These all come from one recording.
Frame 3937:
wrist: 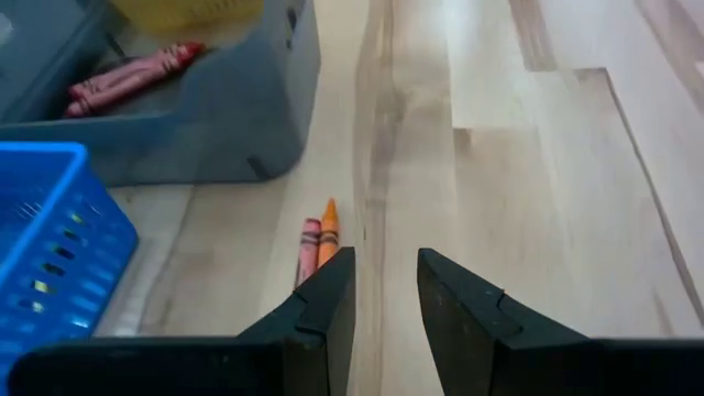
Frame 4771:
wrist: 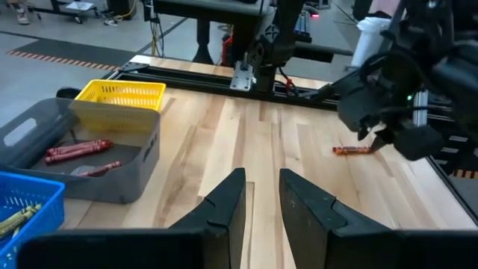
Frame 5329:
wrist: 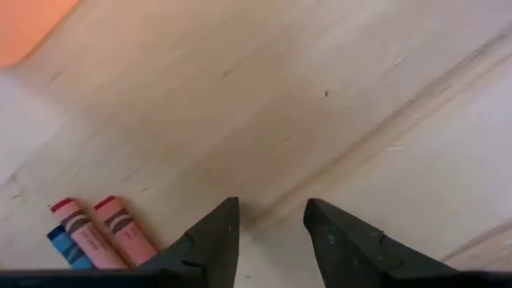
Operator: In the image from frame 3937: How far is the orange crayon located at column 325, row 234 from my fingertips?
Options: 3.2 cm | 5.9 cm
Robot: 5.9 cm
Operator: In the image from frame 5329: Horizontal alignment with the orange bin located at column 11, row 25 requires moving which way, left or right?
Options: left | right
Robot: left
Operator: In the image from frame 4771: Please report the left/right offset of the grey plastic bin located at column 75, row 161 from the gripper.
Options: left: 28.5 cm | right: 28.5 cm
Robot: left: 28.5 cm
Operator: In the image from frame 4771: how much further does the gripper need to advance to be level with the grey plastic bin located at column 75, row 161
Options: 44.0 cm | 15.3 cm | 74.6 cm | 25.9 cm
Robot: 25.9 cm
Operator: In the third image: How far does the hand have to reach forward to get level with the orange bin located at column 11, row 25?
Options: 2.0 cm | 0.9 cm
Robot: 2.0 cm
